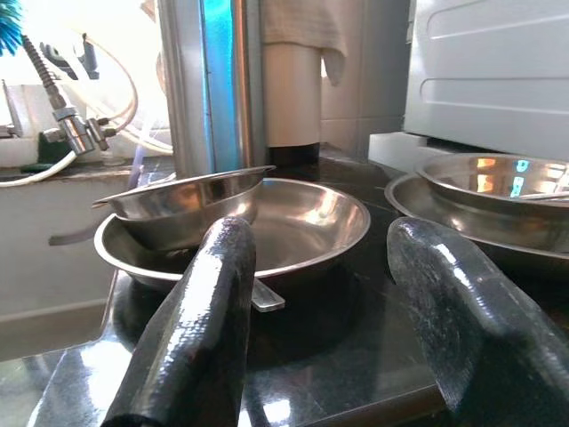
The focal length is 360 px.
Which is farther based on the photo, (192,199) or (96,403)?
(192,199)

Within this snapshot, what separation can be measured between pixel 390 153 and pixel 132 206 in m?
0.47

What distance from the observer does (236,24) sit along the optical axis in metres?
0.36

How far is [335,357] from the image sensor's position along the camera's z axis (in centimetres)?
17.6

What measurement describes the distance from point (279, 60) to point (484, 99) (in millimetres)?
265

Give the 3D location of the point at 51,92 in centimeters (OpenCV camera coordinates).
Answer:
(-26.1, -13.9, 39.4)

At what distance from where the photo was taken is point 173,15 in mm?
357

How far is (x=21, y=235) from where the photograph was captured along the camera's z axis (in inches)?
21.07

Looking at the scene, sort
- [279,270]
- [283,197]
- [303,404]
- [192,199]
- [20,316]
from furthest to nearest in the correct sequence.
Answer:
[20,316]
[283,197]
[192,199]
[279,270]
[303,404]

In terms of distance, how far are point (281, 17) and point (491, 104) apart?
285mm

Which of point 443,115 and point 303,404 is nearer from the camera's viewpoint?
point 303,404

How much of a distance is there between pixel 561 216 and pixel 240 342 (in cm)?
22.6

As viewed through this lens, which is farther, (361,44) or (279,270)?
(361,44)

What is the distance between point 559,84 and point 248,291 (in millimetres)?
402

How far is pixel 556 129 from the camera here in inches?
13.41

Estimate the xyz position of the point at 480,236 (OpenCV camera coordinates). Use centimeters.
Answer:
(14.2, 1.4, 25.4)

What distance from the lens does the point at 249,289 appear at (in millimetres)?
82

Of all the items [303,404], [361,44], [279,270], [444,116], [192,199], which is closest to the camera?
[303,404]

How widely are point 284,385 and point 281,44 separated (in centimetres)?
44.3

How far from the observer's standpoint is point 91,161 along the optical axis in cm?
56.9

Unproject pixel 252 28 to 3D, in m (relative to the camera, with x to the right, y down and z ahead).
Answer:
(-0.032, -0.195, 0.367)

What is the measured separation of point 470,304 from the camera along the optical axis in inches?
2.46

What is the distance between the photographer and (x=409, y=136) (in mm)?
553
